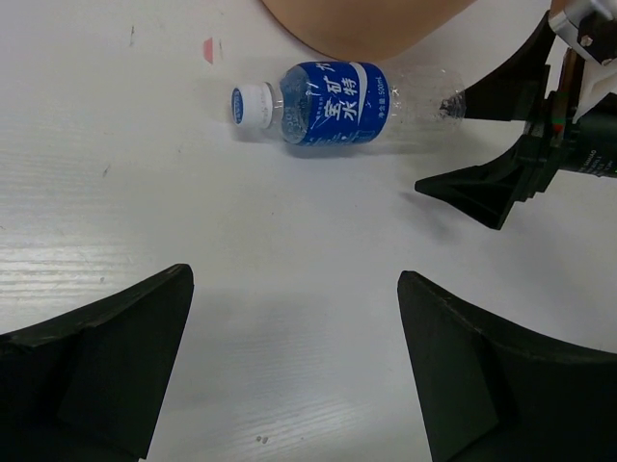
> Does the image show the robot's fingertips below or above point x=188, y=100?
Below
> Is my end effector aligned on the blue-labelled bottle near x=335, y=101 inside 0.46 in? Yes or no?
No
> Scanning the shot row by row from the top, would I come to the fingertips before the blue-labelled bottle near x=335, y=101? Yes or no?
No
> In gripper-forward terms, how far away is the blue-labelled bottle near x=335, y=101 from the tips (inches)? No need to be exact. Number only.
6
